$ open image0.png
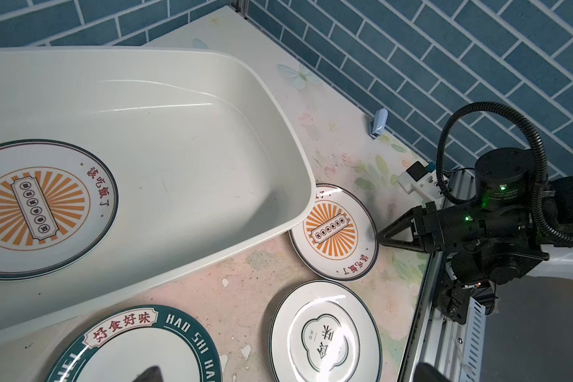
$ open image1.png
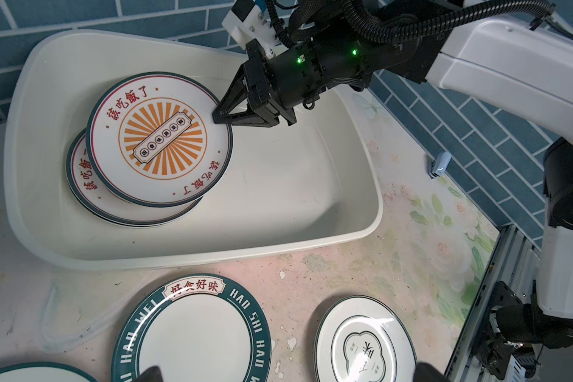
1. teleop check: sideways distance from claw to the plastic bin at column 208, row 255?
Roughly 8.3 cm to the left for the plastic bin at column 208, row 255.
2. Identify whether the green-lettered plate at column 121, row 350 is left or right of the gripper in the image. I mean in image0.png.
Pretty sure it's left.
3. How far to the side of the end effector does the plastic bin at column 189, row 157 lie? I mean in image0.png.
I'd say 15.9 cm to the left.
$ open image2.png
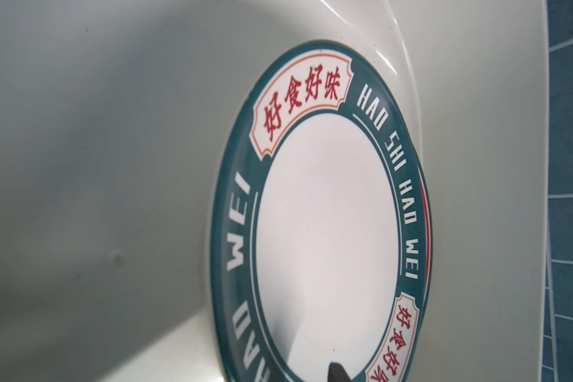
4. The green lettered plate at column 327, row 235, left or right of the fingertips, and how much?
2.3 cm to the right, approximately.
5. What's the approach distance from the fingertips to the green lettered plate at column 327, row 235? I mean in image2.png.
6.0 cm from the fingertips.
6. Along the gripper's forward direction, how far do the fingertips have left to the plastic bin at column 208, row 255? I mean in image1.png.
Approximately 17.9 cm.
